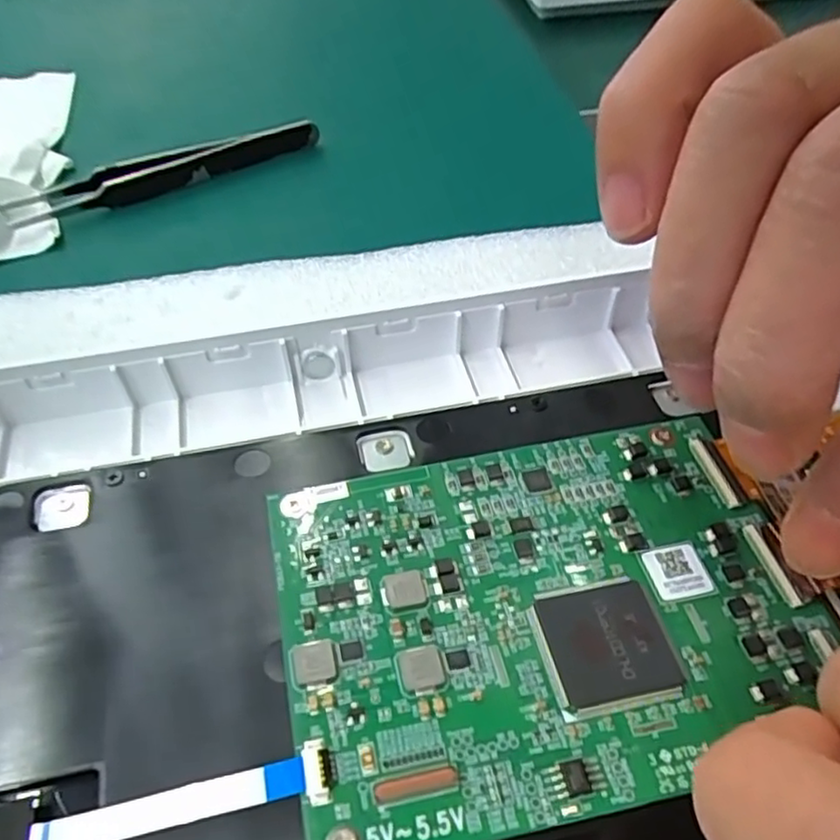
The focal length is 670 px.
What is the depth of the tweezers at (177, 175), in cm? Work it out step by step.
Edges: (6, 218), (317, 129)
Real size across the line of sight: about 11.8 cm
Size in the image = sqrt((317 - 6)^2 + (218 - 129)^2) = 323 px
Distance = focal length * real size / size in the image = 670 * 11.8 / 323 = 24.5 cm
